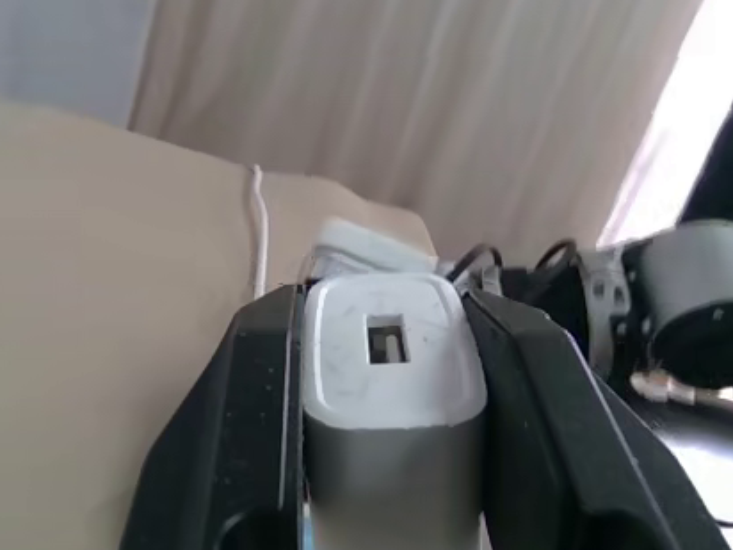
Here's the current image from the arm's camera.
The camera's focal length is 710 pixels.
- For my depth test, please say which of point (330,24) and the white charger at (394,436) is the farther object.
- Point (330,24).
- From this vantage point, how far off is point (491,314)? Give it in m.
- Approximately 0.09 meters.
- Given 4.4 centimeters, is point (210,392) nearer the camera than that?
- No.
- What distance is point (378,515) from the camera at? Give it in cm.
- Approximately 8 centimeters.
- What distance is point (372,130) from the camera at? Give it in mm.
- Approximately 1506 millimeters.
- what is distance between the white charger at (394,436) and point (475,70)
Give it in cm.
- Approximately 146 centimeters.
